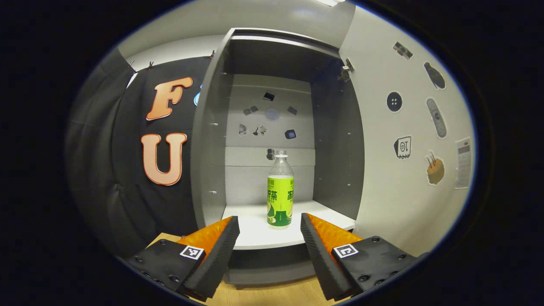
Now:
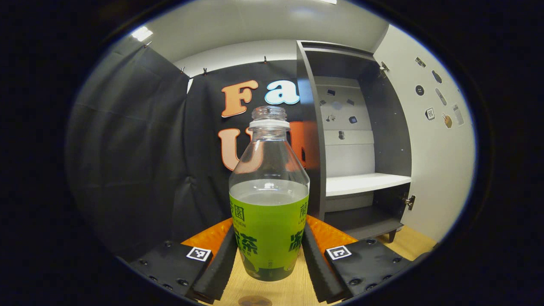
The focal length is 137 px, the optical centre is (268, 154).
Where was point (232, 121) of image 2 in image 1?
[155, 125]
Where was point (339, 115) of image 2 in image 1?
[272, 127]
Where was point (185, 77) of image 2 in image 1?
[130, 71]
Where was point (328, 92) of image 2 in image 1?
[265, 96]
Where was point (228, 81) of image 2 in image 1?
[166, 78]
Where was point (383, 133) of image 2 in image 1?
[329, 155]
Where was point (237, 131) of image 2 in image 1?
[158, 138]
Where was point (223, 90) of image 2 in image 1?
[156, 88]
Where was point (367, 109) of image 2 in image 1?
[314, 121]
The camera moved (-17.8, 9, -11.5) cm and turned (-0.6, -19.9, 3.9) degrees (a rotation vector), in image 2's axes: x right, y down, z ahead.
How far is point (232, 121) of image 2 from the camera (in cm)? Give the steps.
Same point in image 1: (155, 125)
Lens distortion: too large to triangulate
Depth ~ 85.6 cm
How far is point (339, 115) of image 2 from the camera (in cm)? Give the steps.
Same point in image 1: (272, 127)
Lens distortion: too large to triangulate
Depth ~ 60.6 cm
